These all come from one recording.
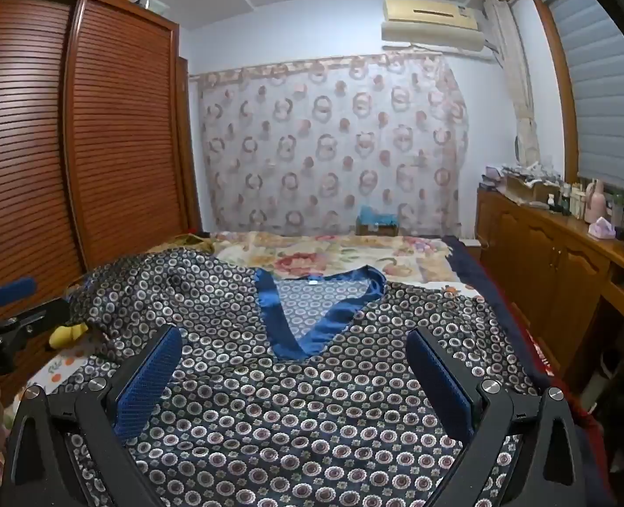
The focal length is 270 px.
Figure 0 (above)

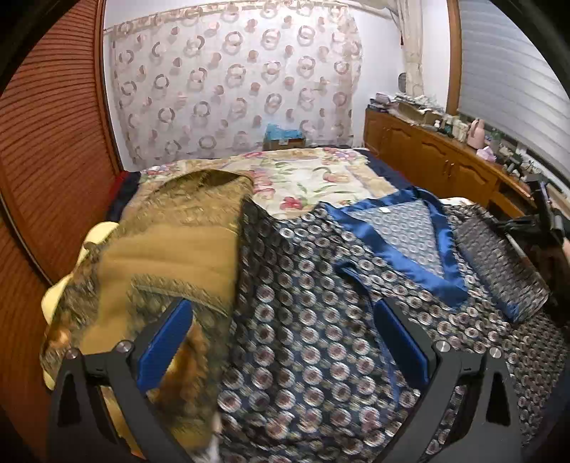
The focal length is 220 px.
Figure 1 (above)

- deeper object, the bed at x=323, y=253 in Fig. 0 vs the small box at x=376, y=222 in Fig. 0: the small box
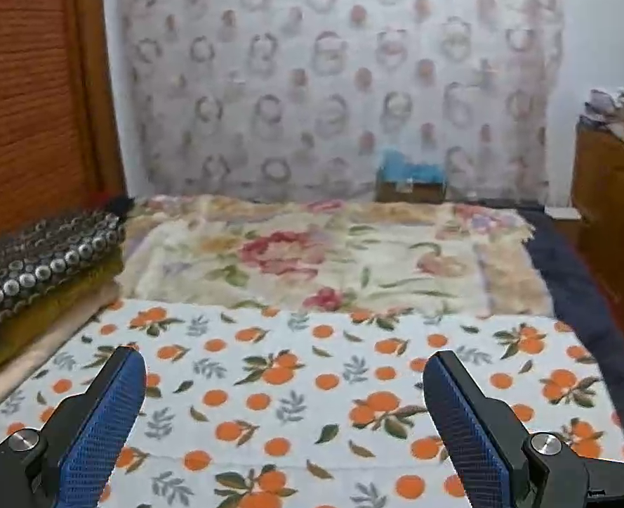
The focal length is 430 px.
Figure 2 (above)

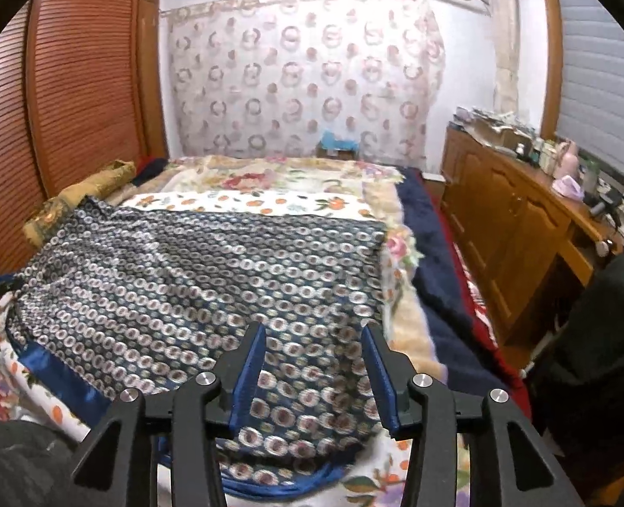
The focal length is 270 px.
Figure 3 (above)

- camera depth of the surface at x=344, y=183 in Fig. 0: 2.13 m
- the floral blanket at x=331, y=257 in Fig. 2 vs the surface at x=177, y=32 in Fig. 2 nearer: the floral blanket at x=331, y=257 in Fig. 2
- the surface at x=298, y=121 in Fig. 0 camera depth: 1.99 m
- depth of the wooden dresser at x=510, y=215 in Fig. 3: 1.05 m
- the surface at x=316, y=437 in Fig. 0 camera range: 0.20 m
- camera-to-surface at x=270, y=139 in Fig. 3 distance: 2.08 m
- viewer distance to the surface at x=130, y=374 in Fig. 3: 0.19 m
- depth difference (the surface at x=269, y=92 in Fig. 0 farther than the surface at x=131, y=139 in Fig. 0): 1.00 m
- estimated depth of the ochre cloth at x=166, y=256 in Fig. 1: 0.15 m
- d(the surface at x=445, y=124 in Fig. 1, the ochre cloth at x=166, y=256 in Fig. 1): 2.03 m
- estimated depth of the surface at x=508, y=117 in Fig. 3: 1.20 m
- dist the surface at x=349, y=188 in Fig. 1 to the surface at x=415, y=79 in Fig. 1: 1.58 m
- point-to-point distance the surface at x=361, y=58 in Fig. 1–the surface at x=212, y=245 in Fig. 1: 2.30 m
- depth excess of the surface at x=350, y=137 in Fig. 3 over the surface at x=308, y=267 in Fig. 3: 1.70 m
